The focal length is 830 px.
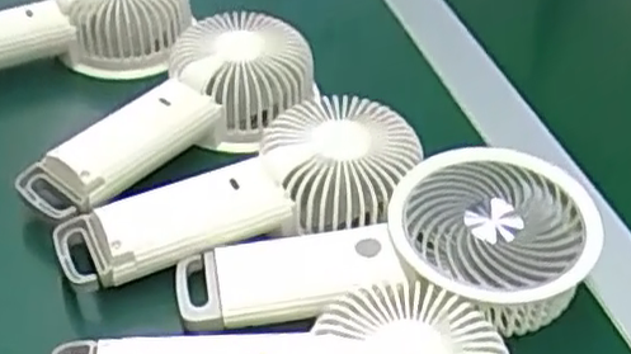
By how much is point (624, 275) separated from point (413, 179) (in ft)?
0.331

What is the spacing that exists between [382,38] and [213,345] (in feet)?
1.453

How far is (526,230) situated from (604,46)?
111.0 cm

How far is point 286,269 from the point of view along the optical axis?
371mm

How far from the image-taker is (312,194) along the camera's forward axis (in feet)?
1.310

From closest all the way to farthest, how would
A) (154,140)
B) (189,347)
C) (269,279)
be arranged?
1. (189,347)
2. (269,279)
3. (154,140)

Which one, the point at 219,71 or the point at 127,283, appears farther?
the point at 219,71

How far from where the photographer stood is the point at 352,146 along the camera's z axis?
407 mm

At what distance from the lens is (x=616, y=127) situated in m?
1.526

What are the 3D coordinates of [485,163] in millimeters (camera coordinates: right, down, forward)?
(81, -7, 399)

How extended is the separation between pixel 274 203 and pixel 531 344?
13.2 cm

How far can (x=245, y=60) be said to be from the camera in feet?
1.530

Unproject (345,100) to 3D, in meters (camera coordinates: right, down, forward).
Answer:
(0.016, -0.040, 0.437)

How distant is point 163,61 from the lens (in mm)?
499

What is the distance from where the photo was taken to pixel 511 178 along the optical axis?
397 millimetres

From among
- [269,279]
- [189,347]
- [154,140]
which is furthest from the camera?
[154,140]

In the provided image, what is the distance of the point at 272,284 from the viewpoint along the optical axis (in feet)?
1.195

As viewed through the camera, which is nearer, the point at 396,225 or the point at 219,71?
the point at 396,225

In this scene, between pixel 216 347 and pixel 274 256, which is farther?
pixel 274 256

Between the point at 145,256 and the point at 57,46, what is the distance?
18.3 cm

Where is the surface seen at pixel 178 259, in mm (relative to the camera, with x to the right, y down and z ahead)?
(-63, 38, 378)

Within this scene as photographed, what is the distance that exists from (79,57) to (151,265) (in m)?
0.174

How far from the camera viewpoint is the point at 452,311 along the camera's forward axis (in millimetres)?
337
